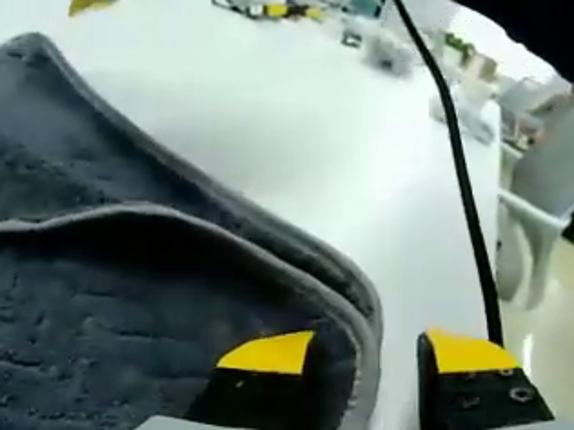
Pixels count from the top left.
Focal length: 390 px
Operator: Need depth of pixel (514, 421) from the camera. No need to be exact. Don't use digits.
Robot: Six centimetres.
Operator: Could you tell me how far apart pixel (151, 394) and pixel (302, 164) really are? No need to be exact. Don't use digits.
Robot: Twenty centimetres.
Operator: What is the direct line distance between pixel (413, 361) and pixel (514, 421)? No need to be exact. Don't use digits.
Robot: Nine centimetres.
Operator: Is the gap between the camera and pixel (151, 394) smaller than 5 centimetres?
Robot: No.
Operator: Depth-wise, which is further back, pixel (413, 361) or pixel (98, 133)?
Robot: Pixel (98, 133).
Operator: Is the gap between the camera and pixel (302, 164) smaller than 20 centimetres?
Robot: No.
